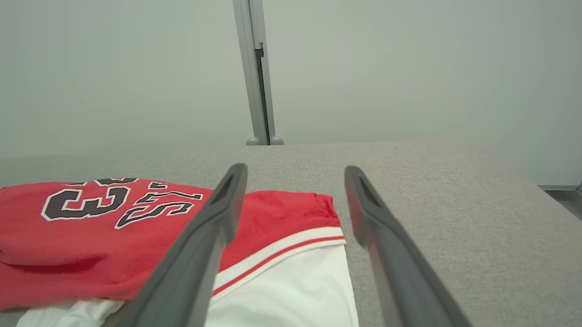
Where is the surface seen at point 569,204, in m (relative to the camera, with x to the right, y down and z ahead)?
(0.818, 0.121, 0.671)

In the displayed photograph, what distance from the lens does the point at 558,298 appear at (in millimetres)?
177

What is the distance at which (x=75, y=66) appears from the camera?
668 millimetres

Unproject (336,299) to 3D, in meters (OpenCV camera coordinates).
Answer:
(0.035, 0.104, 0.191)

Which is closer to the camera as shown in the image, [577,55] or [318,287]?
[318,287]

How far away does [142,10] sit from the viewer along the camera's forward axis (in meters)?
0.586

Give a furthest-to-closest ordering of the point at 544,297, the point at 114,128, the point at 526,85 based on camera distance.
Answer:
the point at 114,128, the point at 526,85, the point at 544,297

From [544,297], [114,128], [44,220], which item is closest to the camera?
[544,297]

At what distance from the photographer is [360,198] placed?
8.9 cm

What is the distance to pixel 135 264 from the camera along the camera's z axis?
19.2 cm

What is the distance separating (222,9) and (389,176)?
1.754 feet

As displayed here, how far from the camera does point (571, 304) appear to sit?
6.77 inches

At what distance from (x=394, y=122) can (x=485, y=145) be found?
273 mm

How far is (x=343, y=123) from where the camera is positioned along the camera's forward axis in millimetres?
691

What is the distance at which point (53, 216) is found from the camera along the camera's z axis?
0.786 ft

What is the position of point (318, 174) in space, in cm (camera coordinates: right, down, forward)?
(3.8, 1.5, 34.0)

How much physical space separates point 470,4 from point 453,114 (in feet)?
0.846

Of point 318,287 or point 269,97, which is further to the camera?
point 269,97

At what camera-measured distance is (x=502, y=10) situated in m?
0.506

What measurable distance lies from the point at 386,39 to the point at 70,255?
0.658m

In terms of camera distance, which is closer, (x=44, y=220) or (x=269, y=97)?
(x=44, y=220)

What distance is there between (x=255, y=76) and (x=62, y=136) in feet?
2.188

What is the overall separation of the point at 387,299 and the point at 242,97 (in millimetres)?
666
